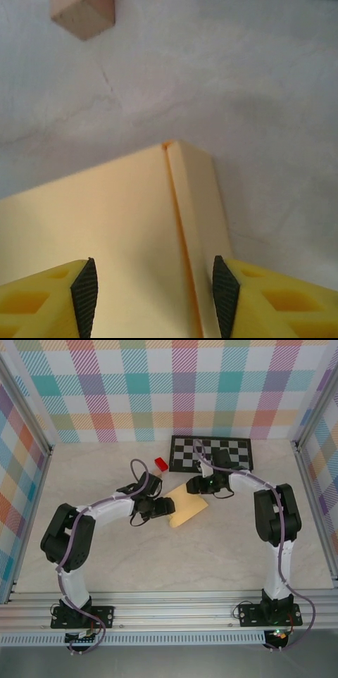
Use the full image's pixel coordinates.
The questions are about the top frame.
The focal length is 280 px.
In end-effector coordinates, the vertical delta from the gripper's pointing axis to the tan block @ (x=83, y=14) is 8.4 cm up.
From the viewpoint of this photo, the tan block @ (x=83, y=14) is 17.1 cm away.
In this image, the tan block @ (x=83, y=14) sits on the gripper's left.
